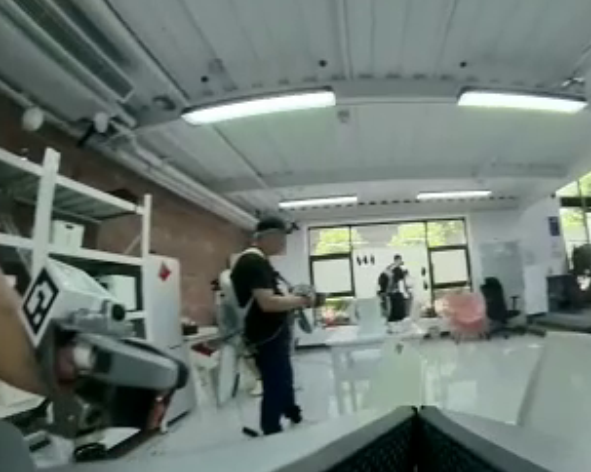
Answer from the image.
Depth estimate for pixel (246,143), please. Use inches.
148.4 inches.
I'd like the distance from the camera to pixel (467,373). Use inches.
107.1 inches.
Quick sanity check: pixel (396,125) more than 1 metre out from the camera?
Yes.
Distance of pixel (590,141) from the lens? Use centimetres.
258.6 centimetres.
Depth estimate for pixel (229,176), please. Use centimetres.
473.9 centimetres.
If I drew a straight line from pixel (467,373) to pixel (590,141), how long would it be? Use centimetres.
363.7 centimetres.
